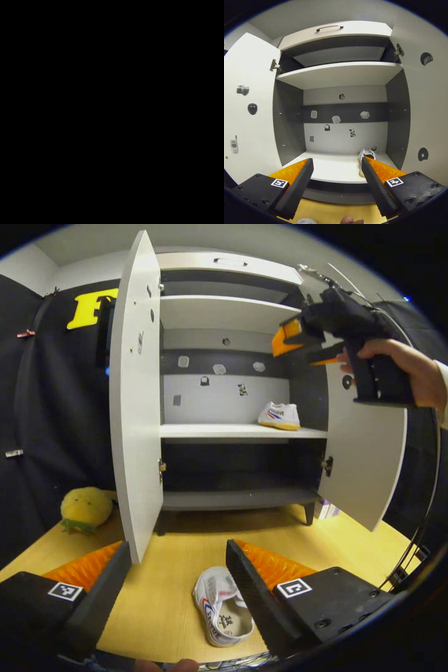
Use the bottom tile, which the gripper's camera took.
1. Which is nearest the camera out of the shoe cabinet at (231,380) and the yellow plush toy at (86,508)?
The yellow plush toy is in front.
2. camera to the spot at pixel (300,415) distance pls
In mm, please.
Maybe 699 mm.
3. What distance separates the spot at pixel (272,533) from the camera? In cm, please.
Estimated at 54.4 cm.
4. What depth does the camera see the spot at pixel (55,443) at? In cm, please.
Approximately 69.2 cm.
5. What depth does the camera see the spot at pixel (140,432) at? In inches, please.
Depth: 11.0 in.
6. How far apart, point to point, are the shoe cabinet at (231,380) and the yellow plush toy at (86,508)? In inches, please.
~28.0 in
